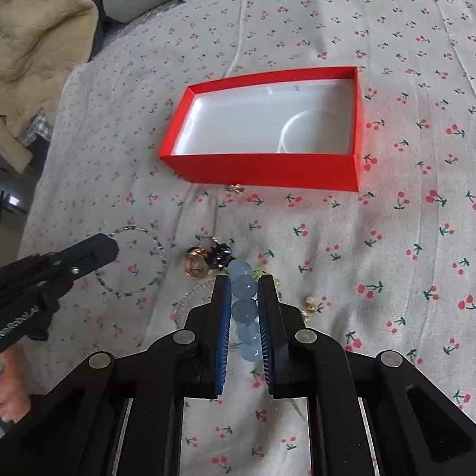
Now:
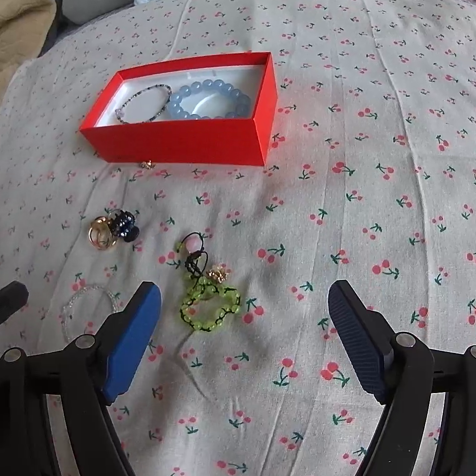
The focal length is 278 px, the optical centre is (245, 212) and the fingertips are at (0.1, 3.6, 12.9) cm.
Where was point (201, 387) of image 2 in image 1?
[302, 412]
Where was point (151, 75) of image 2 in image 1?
[226, 90]
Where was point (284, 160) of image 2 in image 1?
[378, 185]
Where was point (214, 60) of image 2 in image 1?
[295, 74]
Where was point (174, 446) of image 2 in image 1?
[274, 461]
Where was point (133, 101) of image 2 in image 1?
[212, 119]
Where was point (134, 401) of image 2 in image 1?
[238, 423]
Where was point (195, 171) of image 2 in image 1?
[289, 197]
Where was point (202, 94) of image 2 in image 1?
[288, 113]
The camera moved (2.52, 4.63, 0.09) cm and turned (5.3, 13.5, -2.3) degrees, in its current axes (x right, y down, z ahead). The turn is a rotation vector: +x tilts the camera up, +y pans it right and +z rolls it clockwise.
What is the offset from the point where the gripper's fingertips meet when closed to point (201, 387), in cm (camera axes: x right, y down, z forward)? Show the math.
In image 1: (302, 412)
Lens distortion: too large to triangulate
Estimated depth: about 14.2 cm
Right of the camera: about -2.7 cm
Down from the camera: about 10.5 cm
Offset = (right, down, depth) - fingertips = (-2.7, 10.5, 14.2) - (0.1, 3.6, 12.9) = (-2.8, 6.9, 1.3) cm
Would the fingertips close on that exact spot? no
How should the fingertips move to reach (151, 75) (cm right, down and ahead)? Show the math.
In image 1: (226, 90)
Lens distortion: too large to triangulate
Estimated depth: about 26.4 cm
Right of the camera: about -10.2 cm
Down from the camera: about -14.9 cm
Offset = (right, down, depth) - fingertips = (-10.2, -14.9, 26.4) - (0.1, 3.6, 12.9) = (-10.3, -18.5, 13.5) cm
Would the fingertips close on that exact spot? no
